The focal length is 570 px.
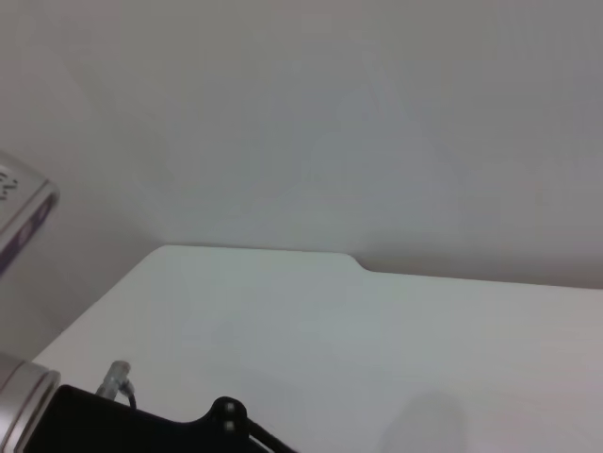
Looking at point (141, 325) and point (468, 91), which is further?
point (141, 325)

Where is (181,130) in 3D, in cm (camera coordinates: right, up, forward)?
(-12.5, 9.6, 56.6)

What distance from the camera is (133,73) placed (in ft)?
1.758

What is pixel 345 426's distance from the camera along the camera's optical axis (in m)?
0.408

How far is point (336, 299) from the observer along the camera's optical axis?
20.80 inches

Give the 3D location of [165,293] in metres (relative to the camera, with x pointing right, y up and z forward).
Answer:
(-0.170, -0.079, 0.681)

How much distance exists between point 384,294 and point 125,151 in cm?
33.7

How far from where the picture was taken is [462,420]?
0.371 meters

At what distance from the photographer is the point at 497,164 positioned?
1.290 feet

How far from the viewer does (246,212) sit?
2.023ft

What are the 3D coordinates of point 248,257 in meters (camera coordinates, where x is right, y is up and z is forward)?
(-0.070, -0.034, 0.664)

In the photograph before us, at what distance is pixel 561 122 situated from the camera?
34.5 centimetres

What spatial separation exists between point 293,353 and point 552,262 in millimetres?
221

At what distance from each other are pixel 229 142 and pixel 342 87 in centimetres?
15.7

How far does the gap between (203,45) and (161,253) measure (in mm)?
380

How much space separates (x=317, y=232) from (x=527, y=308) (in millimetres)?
225

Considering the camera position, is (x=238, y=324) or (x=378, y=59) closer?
(x=378, y=59)

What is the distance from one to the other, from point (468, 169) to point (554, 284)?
0.120m

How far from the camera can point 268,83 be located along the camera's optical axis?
0.462 m

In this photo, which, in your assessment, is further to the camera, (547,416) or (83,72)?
(83,72)

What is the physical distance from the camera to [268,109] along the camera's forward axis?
1.587ft
